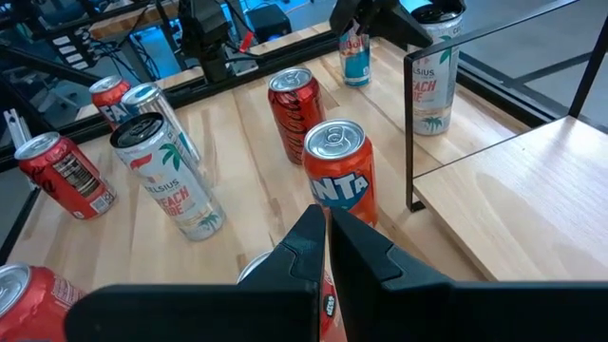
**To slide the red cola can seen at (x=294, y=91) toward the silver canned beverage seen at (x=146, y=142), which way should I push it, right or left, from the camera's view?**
left

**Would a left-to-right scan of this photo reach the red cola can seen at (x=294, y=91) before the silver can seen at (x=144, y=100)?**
no

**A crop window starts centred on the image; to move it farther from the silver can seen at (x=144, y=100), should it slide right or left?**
right

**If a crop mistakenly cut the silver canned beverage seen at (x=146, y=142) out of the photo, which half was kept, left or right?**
right

